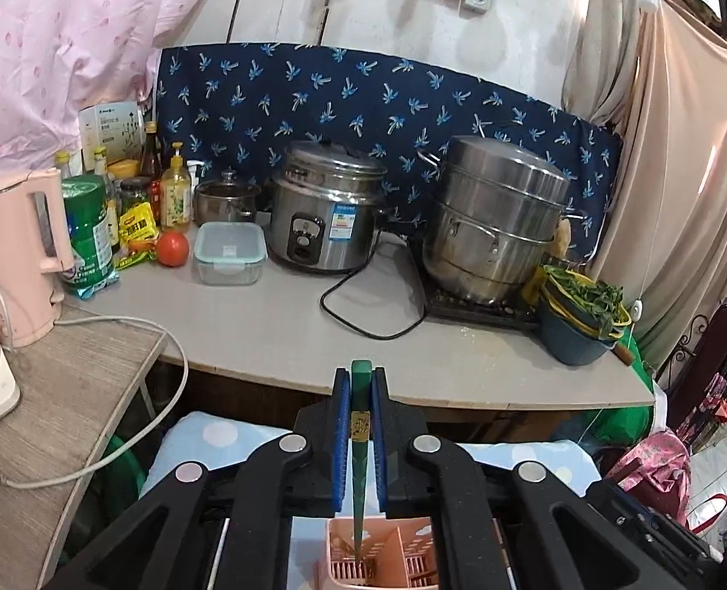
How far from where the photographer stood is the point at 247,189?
819mm

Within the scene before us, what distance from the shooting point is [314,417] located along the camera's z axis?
0.092m

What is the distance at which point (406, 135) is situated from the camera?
838 millimetres

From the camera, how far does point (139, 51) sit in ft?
1.824

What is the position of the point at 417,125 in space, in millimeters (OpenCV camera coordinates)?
(146, -454, 822)

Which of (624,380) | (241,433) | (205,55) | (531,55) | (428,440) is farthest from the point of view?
(531,55)

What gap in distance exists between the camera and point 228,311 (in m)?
0.569

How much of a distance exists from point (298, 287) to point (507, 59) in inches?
36.89

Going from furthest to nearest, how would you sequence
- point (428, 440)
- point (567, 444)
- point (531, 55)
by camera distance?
point (531, 55) > point (567, 444) > point (428, 440)

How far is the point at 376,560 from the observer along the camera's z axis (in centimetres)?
26.8

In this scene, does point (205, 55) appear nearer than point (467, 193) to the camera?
No

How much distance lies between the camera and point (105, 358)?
36.7 centimetres

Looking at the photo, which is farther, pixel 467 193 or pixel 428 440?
pixel 467 193

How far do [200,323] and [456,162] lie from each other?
1.824ft

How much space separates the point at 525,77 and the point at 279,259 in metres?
0.947

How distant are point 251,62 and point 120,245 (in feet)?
1.898

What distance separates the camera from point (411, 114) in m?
0.804

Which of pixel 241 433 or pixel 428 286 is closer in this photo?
pixel 241 433

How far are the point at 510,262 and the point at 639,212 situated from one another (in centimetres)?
60.3

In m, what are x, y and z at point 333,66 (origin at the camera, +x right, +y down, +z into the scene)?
(-0.077, -0.592, 0.733)

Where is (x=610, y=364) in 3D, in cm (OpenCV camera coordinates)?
(62.9, 17.9, 68.4)

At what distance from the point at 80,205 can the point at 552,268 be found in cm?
93.3

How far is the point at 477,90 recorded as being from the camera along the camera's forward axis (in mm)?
764
